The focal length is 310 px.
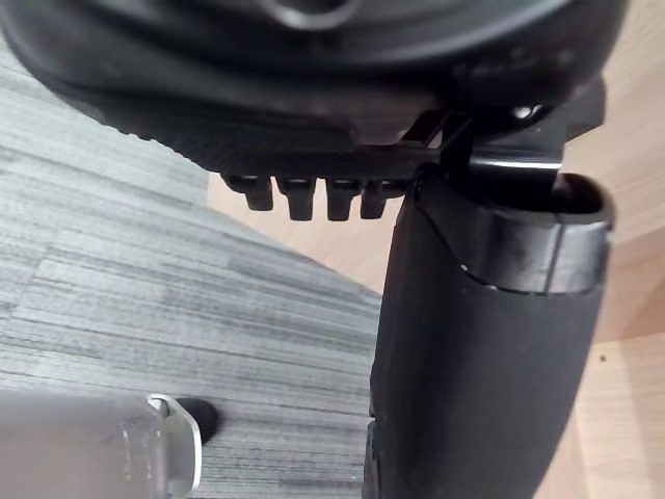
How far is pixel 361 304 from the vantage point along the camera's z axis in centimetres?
61.9

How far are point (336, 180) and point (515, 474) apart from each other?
0.11 metres

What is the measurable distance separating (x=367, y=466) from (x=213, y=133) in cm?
8.6

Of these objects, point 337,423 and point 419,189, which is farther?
point 337,423

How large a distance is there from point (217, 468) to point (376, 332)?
1.084 feet

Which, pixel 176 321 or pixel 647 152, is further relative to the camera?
pixel 176 321

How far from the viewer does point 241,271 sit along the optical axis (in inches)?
21.43

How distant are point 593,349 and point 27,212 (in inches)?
39.95

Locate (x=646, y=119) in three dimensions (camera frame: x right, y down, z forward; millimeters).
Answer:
(228, -111, 232)

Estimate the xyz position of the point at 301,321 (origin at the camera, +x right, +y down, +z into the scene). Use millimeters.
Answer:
(-77, 99, 555)

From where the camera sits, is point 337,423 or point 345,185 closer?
point 345,185

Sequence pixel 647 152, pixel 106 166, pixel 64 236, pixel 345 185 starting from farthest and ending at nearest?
1. pixel 106 166
2. pixel 64 236
3. pixel 647 152
4. pixel 345 185

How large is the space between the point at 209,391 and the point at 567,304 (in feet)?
1.67

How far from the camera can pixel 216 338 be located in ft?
1.61

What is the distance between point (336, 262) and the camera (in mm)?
538

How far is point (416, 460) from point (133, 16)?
77mm

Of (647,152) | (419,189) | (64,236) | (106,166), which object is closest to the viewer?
(419,189)

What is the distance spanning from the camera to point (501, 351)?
0.144ft

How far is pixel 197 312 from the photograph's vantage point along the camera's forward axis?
493 mm

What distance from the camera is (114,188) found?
51.4 centimetres

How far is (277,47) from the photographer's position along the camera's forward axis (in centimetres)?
3.9

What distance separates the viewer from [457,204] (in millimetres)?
44

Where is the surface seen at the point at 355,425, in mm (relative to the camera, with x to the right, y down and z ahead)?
(18, 268, 527)
